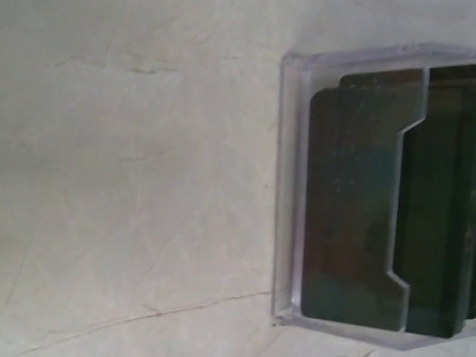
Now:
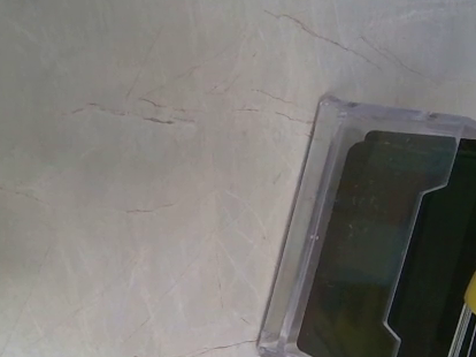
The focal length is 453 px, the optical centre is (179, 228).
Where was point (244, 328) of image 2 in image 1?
[256, 279]
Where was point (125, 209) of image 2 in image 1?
[117, 157]
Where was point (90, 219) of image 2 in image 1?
[83, 167]
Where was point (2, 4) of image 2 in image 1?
out of view
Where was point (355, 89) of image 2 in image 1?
[348, 33]
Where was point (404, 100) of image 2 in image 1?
[405, 43]
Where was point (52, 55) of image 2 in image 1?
[30, 13]
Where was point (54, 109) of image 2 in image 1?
[37, 63]
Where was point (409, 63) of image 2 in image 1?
[406, 5]
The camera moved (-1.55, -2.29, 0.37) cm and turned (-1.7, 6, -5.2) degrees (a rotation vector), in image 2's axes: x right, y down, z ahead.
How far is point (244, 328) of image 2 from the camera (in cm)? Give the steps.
In image 1: (256, 279)
Lens distortion: small
Corrected for the turn = (256, 279) rotated by (1.7, -6, 5.2) degrees = (204, 269)
Disparity in y = 269 - 328 = -59 px
Pixels from centre = 269 - 228 = 41 px
Depth = (focal length * move down - pixels from centre * move ahead) / disparity = (453 * (-2.29) - 41 * 0.37) / (-59) = (-1037.37 - 15.17) / (-59) = -1052.54 / (-59) = 17.8 cm
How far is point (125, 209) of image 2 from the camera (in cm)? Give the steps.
In image 1: (117, 157)
Lens distortion: small
Corrected for the turn = (117, 157) rotated by (1.7, -6, 5.2) degrees = (75, 134)
Disparity in y = 134 - 209 = -75 px
Pixels from centre = 134 - 228 = -94 px
Depth = (focal length * move down - pixels from centre * move ahead) / disparity = (453 * (-2.29) - (-94) * 0.37) / (-75) = (-1037.37 - (-34.78)) / (-75) = -1002.59 / (-75) = 13.4 cm
